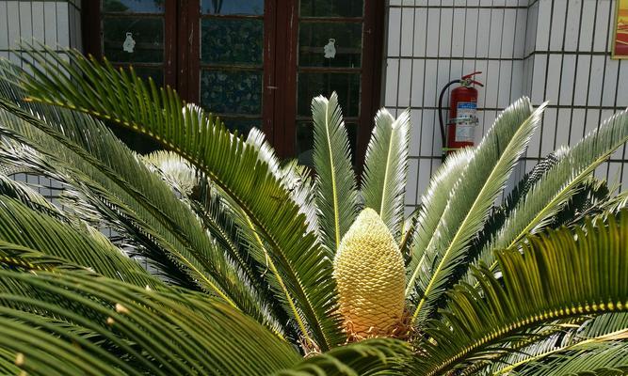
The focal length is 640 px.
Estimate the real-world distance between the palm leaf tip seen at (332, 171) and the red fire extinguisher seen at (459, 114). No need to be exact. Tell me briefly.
Just about 1.0 m.
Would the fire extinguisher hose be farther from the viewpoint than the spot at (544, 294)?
Yes.
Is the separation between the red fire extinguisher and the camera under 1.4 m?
No.
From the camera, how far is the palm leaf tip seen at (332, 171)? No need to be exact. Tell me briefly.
2.5 m or so.
